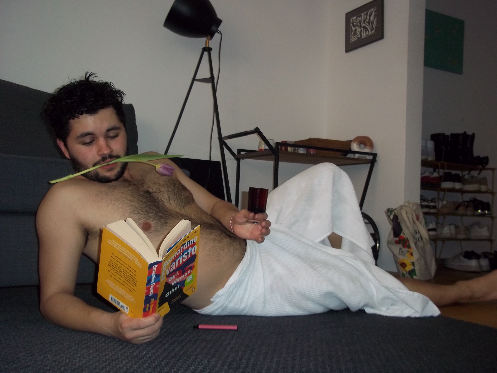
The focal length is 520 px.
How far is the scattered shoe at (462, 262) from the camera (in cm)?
310.3
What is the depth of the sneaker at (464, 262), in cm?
310.3
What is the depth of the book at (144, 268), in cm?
106.9
